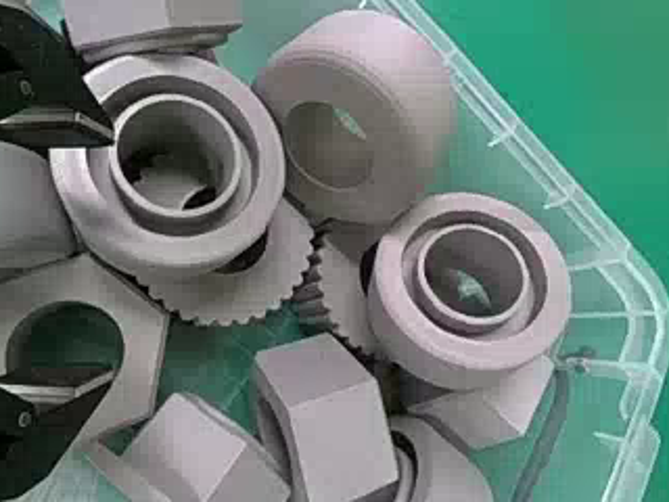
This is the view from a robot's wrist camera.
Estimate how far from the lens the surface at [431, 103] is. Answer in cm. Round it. 20 centimetres.
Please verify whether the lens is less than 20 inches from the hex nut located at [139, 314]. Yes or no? Yes.
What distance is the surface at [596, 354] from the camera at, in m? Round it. 0.27 metres.
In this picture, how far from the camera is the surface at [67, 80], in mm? 126 millimetres.
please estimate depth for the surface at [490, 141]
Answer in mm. 241 millimetres.
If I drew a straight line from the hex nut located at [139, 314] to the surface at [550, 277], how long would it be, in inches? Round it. 8 inches.
